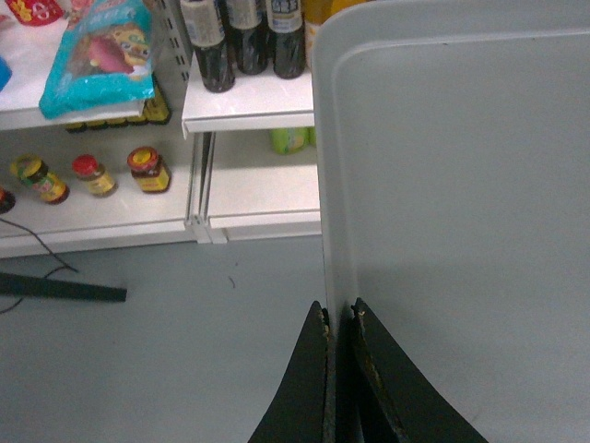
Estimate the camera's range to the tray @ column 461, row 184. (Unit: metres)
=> 0.127
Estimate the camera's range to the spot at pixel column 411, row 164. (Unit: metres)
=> 0.133
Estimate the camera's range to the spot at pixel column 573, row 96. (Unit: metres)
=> 0.144
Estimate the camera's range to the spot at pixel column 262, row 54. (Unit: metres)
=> 0.769
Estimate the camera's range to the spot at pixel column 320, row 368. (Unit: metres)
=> 0.073
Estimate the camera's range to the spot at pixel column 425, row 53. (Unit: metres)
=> 0.162
